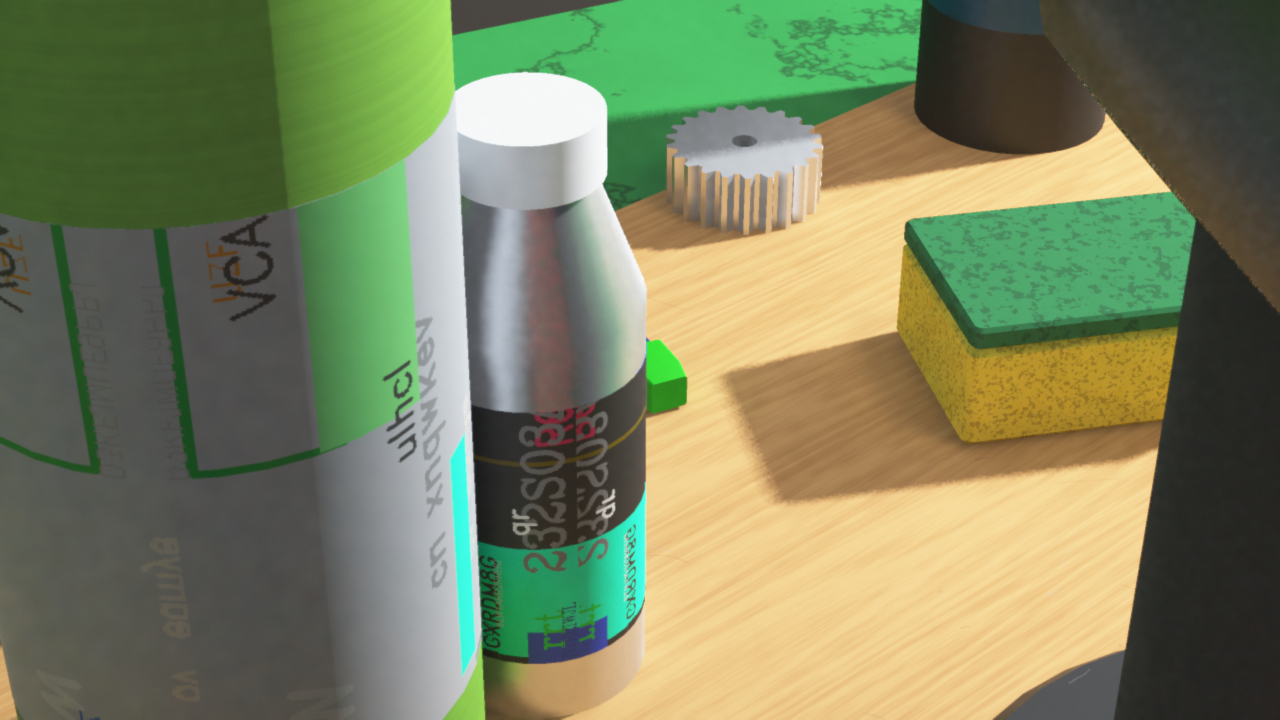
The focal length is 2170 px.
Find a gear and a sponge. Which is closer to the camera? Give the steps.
Gear: at (743, 169), depth ≈ 61.6 cm
Sponge: at (1047, 312), depth ≈ 52.2 cm
Depths: 52.2 < 61.6
Answer: sponge
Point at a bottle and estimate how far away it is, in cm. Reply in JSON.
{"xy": [552, 397], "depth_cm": 40.9}
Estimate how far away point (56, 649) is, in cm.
36.6
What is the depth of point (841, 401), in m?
0.552
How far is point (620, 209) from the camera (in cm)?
63.4
